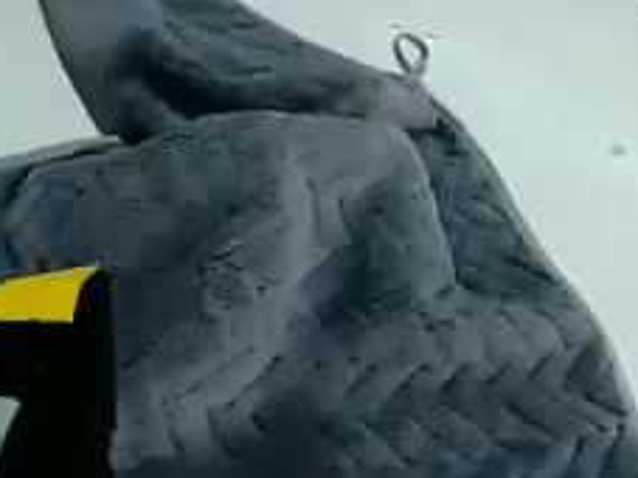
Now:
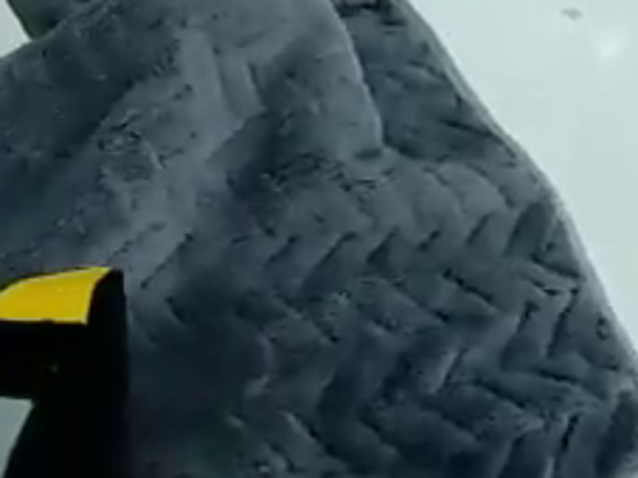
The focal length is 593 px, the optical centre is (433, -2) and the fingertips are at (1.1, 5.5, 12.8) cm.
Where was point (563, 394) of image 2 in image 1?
out of view
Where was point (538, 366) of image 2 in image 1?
out of view
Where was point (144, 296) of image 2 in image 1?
[230, 414]
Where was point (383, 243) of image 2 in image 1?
[454, 375]
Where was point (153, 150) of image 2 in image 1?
[253, 281]
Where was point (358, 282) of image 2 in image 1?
[434, 412]
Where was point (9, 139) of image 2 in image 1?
[96, 242]
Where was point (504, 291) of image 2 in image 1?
[560, 424]
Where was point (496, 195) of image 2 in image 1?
[555, 336]
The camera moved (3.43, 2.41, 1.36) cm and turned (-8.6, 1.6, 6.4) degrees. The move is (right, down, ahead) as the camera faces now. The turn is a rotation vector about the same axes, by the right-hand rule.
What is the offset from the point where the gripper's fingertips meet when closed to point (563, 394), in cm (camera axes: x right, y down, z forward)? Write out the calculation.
In image 1: out of view, so can't triangulate
Depth by eye ≈ 14.9 cm
Right of the camera ≈ 4.0 cm
Down from the camera ≈ 12.1 cm
Offset = (right, down, depth) - fingertips = (4.0, 12.1, 14.9) - (1.1, 5.5, 12.8) = (2.9, 6.6, 2.1) cm
Between the fingers? no
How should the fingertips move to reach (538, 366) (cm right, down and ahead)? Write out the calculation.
In image 1: out of view, so can't triangulate
Depth by eye ≈ 15.9 cm
Right of the camera ≈ 3.3 cm
Down from the camera ≈ 11.6 cm
Offset = (right, down, depth) - fingertips = (3.3, 11.6, 15.9) - (1.1, 5.5, 12.8) = (2.2, 6.1, 3.1) cm
Between the fingers? no
